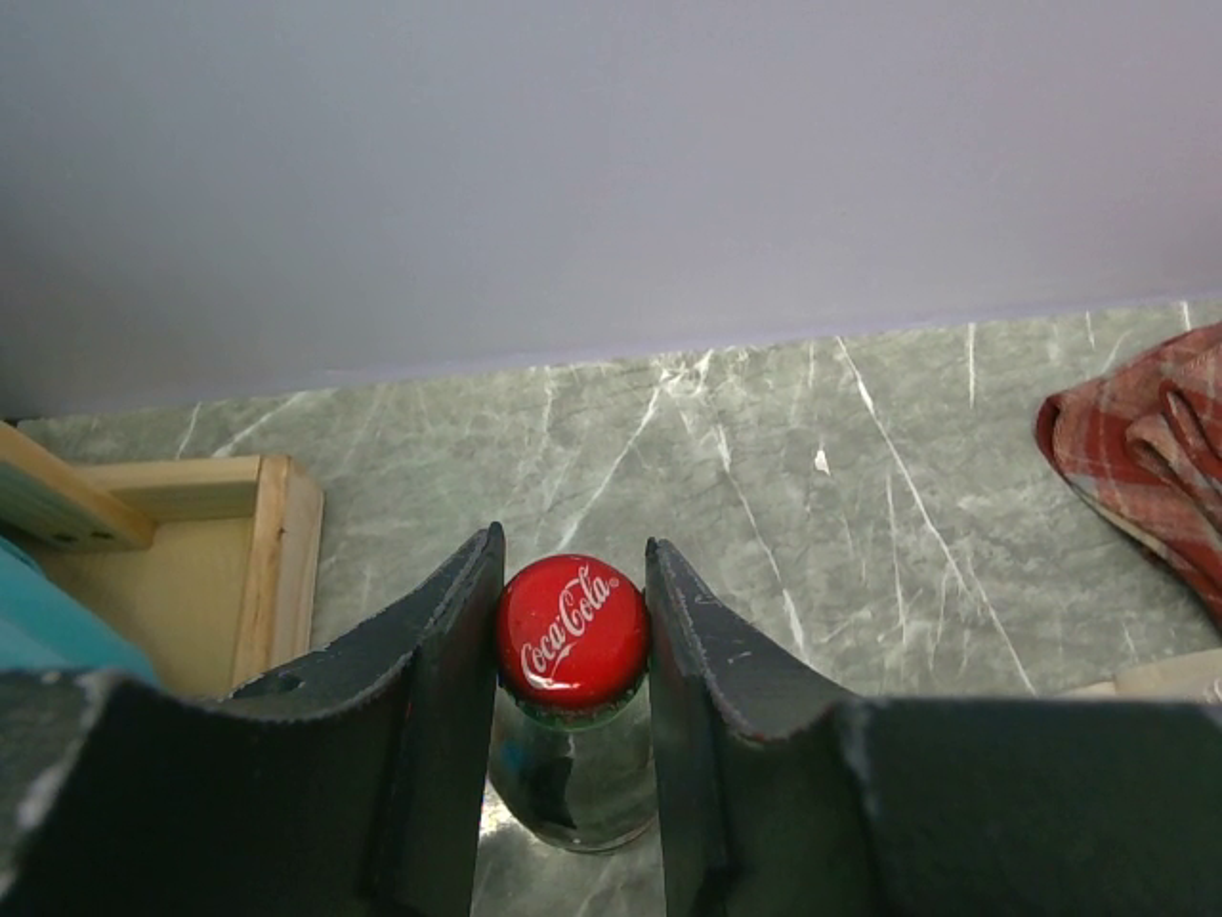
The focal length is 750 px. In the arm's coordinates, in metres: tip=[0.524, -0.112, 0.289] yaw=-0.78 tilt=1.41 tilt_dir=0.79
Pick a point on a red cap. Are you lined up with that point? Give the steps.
Red cap: at (569, 619)
Spot straight below the gripper: (598, 763)
Offset right in the image ≈ 0.000 m
Offset up in the image ≈ -0.020 m (measured parallel to the ground, though from here the point appears above the landing spot)
Image right, in the arm's axes = (cos(yaw), sin(yaw)) = (cos(-0.78), sin(-0.78)) = (0.711, -0.703)
Image up, in the arm's axes = (-sin(yaw), cos(yaw)) = (0.703, 0.711)
Move = offset right * image right + offset up * image up = 0.000 * (0.711, -0.703) + (-0.020) * (0.703, 0.711) = (-0.014, -0.014) m
Goal = tip + move = (0.524, -0.112) + (-0.014, -0.014) = (0.510, -0.126) m
Distance to move = sqrt((-0.014)^2 + (-0.014)^2) = 0.01980 m
Lined up (within 0.02 m)? 0.01980 < 0.02, so yes
